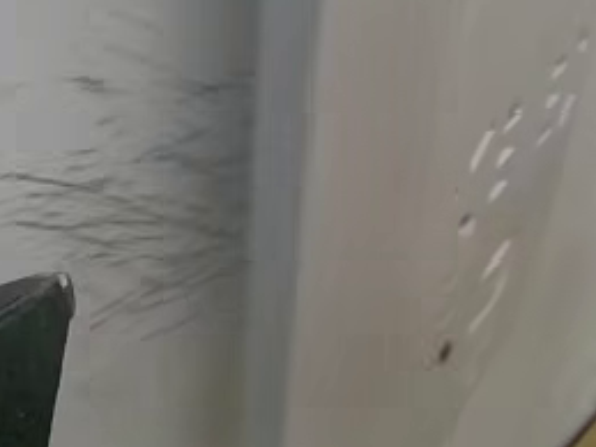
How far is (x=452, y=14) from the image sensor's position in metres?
0.119

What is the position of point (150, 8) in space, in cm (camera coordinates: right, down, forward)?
(-2.0, -2.9, 12.1)

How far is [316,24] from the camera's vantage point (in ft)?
0.363

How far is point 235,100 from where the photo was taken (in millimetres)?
140

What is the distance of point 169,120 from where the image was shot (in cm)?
13.2

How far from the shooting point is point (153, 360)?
0.488ft

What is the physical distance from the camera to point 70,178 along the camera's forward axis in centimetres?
12.3

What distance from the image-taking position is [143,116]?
0.420 feet

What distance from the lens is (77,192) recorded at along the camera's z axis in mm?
125

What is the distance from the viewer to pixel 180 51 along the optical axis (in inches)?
5.04
